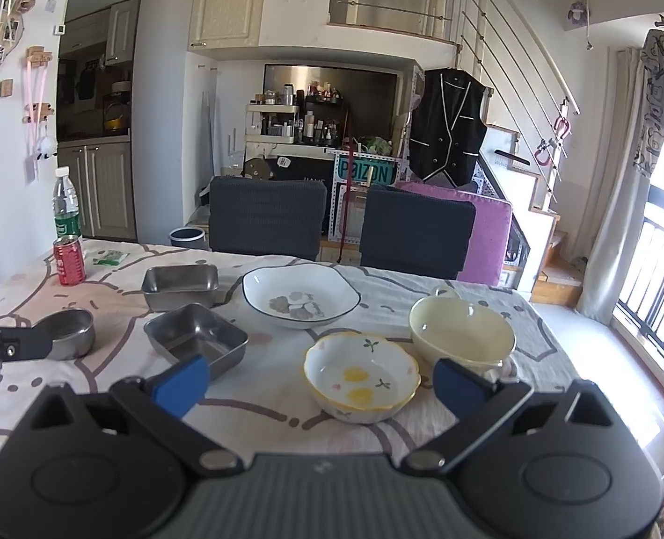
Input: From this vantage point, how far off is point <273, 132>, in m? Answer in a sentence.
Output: Along the camera's viewing axis, point <273, 132> is 2.19 m out.
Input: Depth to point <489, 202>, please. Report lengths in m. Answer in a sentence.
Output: The range from the camera to point <489, 202> is 1.90 m.
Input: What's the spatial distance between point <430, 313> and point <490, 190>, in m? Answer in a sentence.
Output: The distance of point <430, 313> from point <490, 190> is about 1.83 m.
